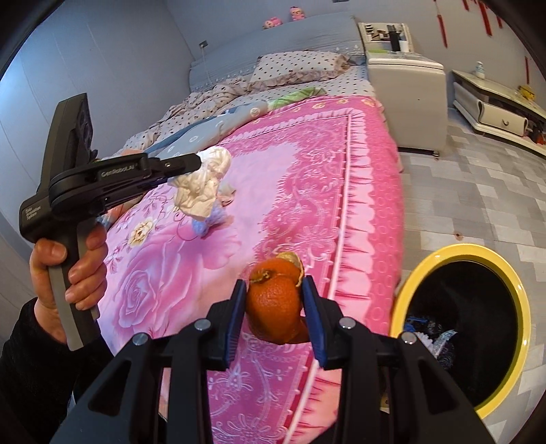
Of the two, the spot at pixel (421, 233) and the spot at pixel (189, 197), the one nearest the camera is the spot at pixel (189, 197).
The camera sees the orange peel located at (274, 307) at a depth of 104 mm.
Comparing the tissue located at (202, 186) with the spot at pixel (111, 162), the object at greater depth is the tissue located at (202, 186).
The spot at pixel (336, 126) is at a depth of 460 mm.
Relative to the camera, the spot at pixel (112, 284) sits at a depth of 384 mm.
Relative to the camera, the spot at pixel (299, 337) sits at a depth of 113 mm.
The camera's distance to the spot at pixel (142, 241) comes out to 461 mm.
